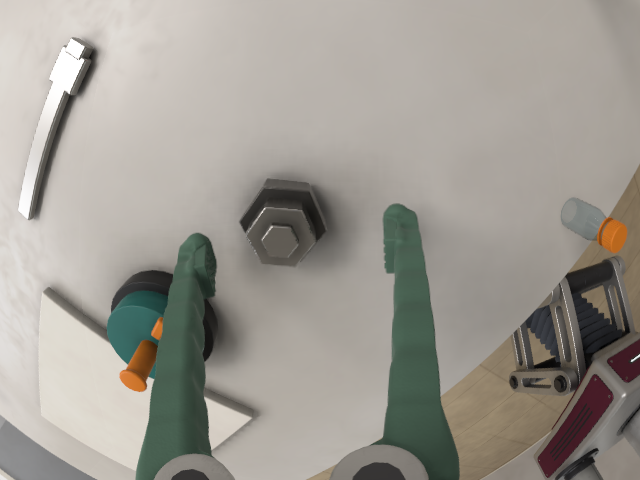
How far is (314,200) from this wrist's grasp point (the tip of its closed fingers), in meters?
0.024

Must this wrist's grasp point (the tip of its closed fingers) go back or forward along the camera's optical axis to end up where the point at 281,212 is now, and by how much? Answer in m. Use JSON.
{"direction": "back", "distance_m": 0.019}

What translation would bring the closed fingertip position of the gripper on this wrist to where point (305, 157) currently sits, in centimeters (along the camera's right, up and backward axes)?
(0.4, 4.9, -0.9)

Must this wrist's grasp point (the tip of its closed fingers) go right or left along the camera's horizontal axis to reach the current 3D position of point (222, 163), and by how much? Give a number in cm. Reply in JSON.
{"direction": "left", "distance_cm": 4.8}

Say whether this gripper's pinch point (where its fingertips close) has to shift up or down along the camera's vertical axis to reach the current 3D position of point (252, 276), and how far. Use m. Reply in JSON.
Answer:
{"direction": "down", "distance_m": 0.027}

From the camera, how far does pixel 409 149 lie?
18.3cm

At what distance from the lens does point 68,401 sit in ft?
0.867

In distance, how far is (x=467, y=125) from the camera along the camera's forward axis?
0.177m

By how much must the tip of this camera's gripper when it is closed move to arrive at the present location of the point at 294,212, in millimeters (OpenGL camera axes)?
(0, 12, 19)

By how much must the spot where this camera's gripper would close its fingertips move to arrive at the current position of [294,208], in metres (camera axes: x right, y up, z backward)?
(0.000, 0.015, 0.017)

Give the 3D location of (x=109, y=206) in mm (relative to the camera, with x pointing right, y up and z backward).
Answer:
(-152, 24, -185)

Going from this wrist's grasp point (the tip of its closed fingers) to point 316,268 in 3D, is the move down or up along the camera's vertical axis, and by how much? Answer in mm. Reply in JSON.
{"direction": "down", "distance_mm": 21}

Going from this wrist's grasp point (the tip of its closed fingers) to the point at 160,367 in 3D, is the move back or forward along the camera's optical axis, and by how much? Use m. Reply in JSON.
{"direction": "back", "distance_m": 0.096}

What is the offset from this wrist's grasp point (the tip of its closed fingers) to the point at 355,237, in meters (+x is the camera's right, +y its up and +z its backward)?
(0.037, 0.000, -0.032)

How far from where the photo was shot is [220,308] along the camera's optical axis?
0.223m

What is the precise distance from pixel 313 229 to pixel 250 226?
0.035 metres

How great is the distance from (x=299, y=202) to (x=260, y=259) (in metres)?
0.038

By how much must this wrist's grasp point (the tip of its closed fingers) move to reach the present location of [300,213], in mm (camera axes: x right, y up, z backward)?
(3, 12, 18)

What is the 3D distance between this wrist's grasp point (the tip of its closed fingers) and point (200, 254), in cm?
5.5

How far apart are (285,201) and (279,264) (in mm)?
34
